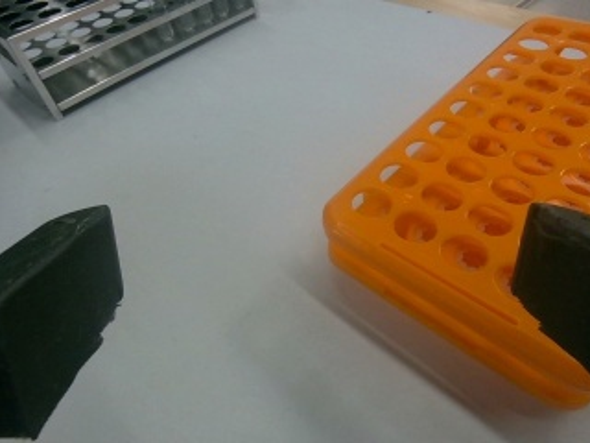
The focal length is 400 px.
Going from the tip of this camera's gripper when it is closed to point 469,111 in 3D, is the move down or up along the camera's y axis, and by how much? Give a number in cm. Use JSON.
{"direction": "up", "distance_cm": 6.7}

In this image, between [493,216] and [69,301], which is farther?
[493,216]

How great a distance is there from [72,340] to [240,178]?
0.689 feet

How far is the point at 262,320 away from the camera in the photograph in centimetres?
20.3

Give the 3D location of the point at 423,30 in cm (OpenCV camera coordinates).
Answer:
(12.4, -18.6, 39.0)

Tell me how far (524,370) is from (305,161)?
0.591 ft

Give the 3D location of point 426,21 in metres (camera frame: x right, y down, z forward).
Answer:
(0.132, -0.201, 0.403)

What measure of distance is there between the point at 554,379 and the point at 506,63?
0.192 m

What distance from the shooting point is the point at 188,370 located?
189 mm

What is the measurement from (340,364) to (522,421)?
0.076m

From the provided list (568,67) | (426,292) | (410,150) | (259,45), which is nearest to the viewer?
(426,292)

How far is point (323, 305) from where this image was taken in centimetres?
20.5

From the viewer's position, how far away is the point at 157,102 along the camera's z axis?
34.7 centimetres

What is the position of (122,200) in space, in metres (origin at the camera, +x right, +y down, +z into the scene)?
(-0.117, -0.014, 0.270)

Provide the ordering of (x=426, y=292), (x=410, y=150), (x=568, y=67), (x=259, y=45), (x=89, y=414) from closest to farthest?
(x=426, y=292) → (x=89, y=414) → (x=410, y=150) → (x=568, y=67) → (x=259, y=45)

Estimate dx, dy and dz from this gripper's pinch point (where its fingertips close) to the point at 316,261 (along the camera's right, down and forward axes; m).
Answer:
(0.005, 0.016, 0.111)

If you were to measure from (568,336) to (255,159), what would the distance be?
0.770 ft

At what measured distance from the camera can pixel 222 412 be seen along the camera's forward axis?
0.175 metres

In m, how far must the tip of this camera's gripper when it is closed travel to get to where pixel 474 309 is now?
0.073

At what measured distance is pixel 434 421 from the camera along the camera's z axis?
16.5cm

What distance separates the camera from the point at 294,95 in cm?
33.5

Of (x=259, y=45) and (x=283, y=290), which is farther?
(x=259, y=45)

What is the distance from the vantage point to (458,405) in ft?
0.554

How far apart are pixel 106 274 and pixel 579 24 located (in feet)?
1.089

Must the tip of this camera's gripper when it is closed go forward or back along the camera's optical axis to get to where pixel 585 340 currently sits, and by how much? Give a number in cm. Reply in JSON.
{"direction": "back", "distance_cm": 4.2}

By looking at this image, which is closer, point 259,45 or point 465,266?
point 465,266

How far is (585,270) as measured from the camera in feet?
0.226
